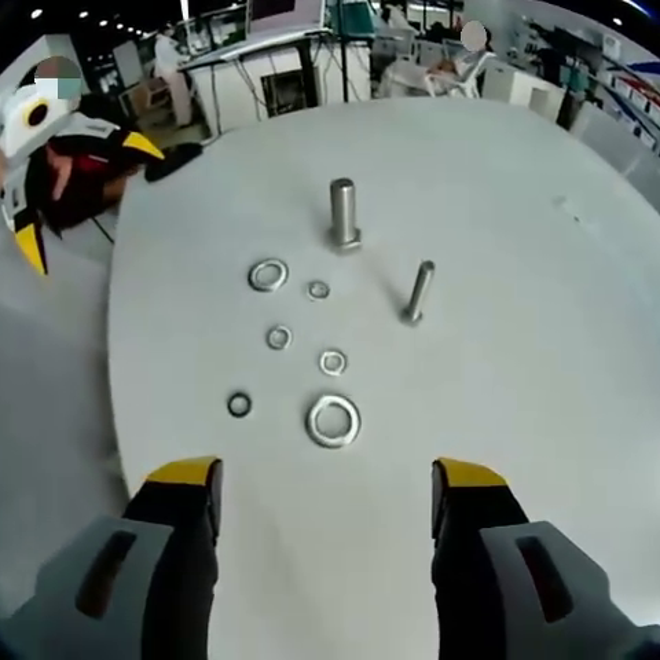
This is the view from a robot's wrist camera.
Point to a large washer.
(334,420)
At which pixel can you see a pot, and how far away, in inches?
I don't see a pot.
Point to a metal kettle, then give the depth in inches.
I can't answer that: there isn't a metal kettle in the photo.
